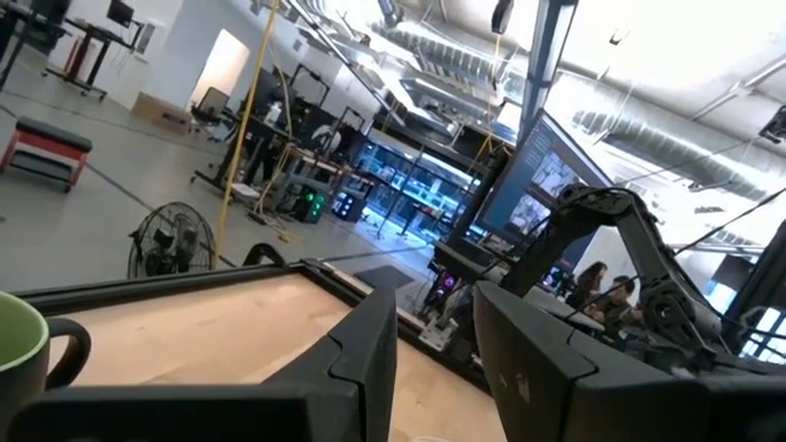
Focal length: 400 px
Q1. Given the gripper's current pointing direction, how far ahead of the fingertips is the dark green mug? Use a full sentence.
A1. Only counting the approach direction, the dark green mug is forward of the fingertip plane by 3.4 inches.

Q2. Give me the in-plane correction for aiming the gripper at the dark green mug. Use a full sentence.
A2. The in-plane displacement between the gripper axis and the dark green mug amounts to 8.3 inches to the left and 2.9 inches down.

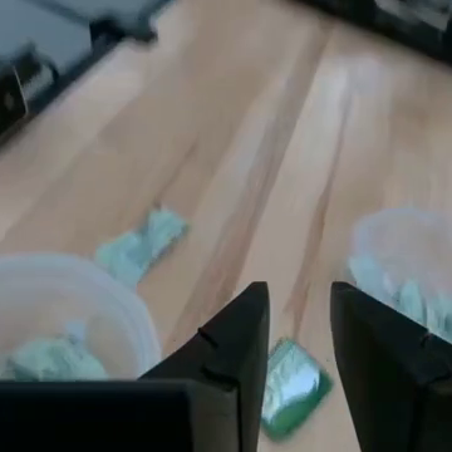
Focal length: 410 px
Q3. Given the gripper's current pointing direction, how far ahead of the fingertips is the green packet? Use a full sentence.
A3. Only counting the approach direction, the green packet is forward of the fingertip plane by 3.6 inches.

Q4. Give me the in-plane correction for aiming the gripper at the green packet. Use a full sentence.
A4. The in-plane displacement between the gripper axis and the green packet amounts to 0.5 inches to the right and 4.3 inches down.

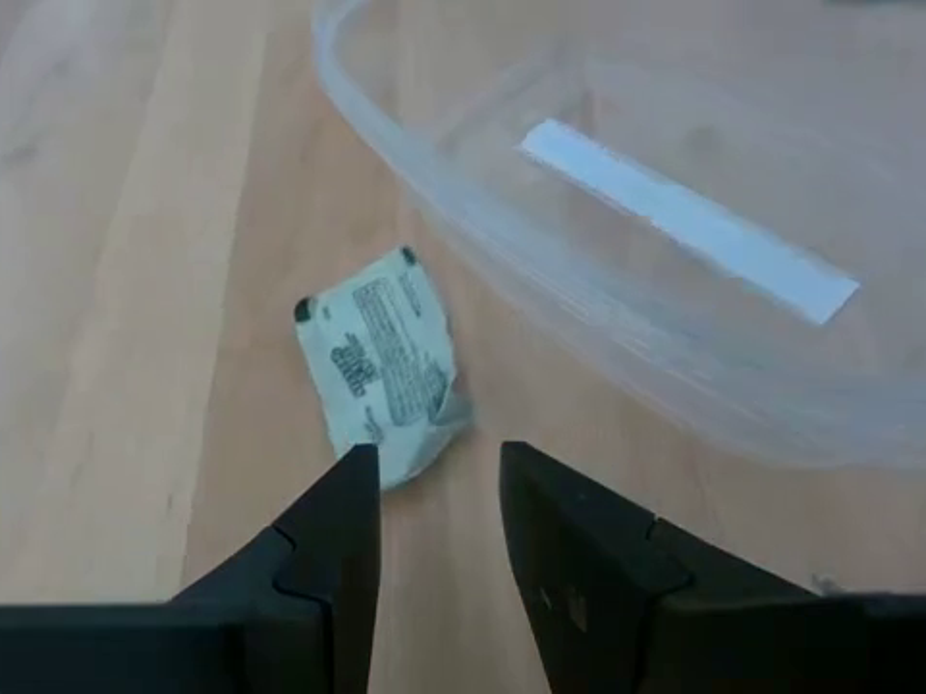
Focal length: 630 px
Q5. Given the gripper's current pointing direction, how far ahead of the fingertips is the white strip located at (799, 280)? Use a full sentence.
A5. Only counting the approach direction, the white strip is forward of the fingertip plane by 1.0 inches.

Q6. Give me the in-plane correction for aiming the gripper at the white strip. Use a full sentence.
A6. The in-plane displacement between the gripper axis and the white strip amounts to 2.9 inches to the right and 1.1 inches up.

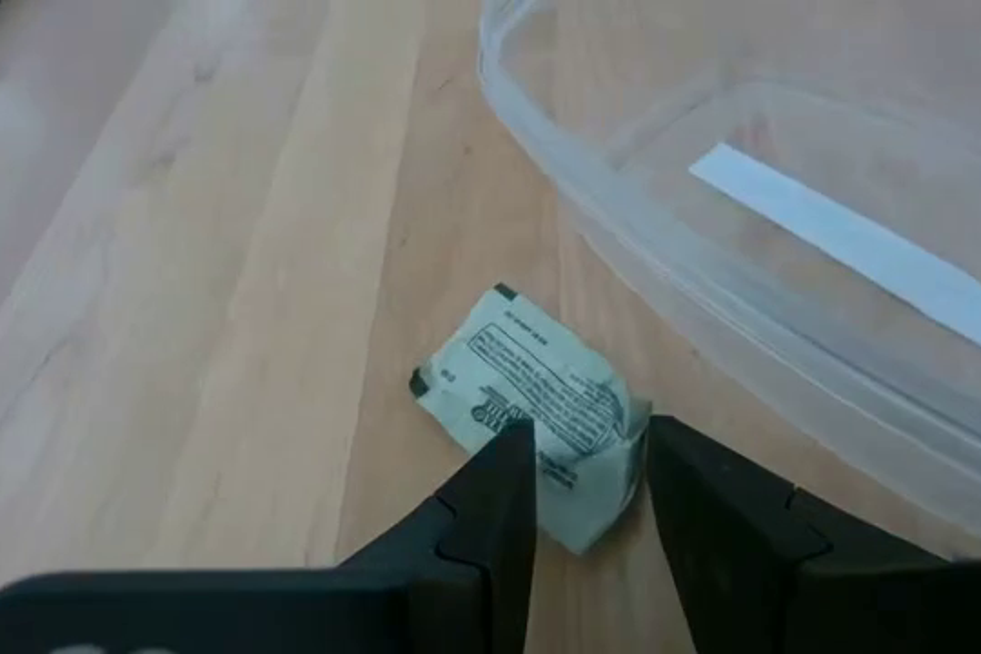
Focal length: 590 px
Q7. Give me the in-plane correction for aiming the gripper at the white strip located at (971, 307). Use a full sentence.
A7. The in-plane displacement between the gripper axis and the white strip located at (971, 307) amounts to 2.8 inches to the right and 0.9 inches up.

